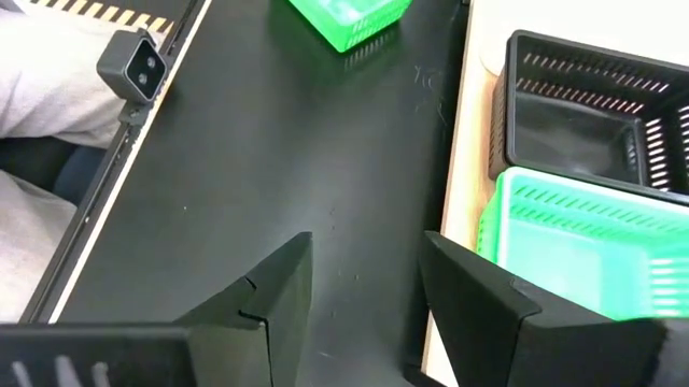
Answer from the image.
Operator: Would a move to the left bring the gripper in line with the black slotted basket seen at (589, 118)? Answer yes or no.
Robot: no
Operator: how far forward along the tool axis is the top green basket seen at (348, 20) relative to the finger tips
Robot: 27.0 centimetres
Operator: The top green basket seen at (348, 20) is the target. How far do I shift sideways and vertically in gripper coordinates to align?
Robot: left by 0.4 centimetres; up by 9.2 centimetres
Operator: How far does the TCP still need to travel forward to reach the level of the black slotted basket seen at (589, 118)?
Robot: 21.6 centimetres
